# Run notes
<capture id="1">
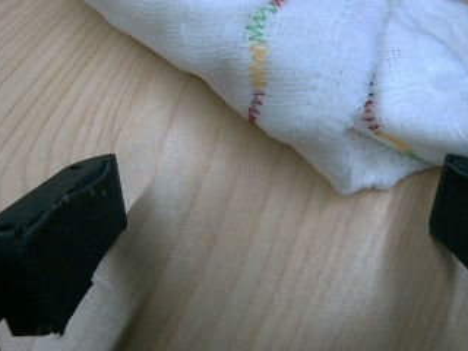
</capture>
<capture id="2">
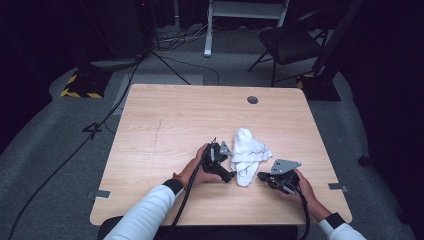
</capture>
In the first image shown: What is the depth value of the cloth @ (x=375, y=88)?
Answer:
8.1 cm
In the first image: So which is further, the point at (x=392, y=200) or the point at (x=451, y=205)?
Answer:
the point at (x=392, y=200)
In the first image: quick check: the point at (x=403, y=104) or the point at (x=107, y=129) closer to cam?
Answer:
the point at (x=403, y=104)
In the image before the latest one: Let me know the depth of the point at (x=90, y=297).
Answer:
8.9 cm
